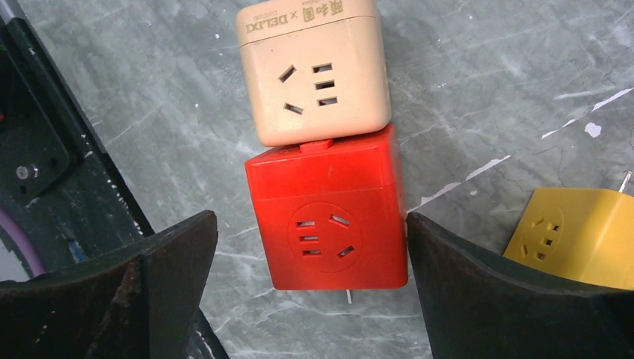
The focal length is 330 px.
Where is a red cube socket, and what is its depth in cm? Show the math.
Position in the image: (324, 183)
Endpoints: (318, 141), (349, 288)
Apparent span = √((349 - 318)² + (288 - 141)²) = 150 px
True span ≈ 6.1 cm
Distance = focal length × true span / apparent span = 330 × 6.1 / 150 = 13.4 cm
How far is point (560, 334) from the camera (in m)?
0.054
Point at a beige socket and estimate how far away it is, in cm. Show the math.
Position in the image: (311, 40)
Endpoints: (245, 77), (384, 58)
Apparent span = √((384 - 245)² + (77 - 58)²) = 140 px
True span ≈ 5.6 cm
Distance = focal length × true span / apparent span = 330 × 5.6 / 140 = 13.2 cm
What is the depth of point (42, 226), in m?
0.251
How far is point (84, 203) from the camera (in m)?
0.241
